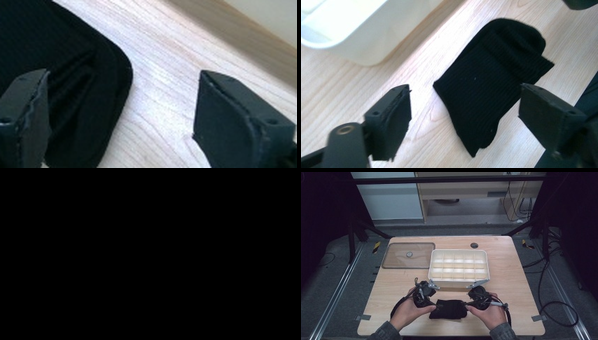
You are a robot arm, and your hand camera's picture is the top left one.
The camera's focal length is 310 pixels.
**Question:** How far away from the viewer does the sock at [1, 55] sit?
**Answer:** 17.9 cm

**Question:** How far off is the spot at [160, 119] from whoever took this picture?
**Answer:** 18.6 cm

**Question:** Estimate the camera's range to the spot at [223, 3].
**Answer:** 20.7 cm

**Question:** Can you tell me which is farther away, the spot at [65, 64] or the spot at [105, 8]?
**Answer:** the spot at [105, 8]

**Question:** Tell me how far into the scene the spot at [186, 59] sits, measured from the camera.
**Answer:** 19.6 cm

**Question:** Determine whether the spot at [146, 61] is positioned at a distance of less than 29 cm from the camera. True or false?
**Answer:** true

